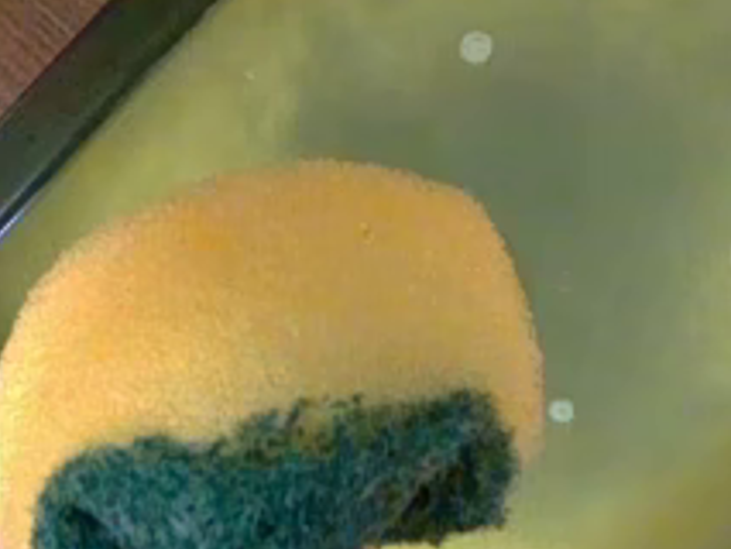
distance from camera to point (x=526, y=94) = 0.249 metres.
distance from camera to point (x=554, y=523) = 0.257 metres.
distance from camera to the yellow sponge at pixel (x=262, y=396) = 0.070 metres.
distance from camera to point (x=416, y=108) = 0.249 metres.
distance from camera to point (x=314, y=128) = 0.249 metres.
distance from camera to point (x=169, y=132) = 0.249 metres.
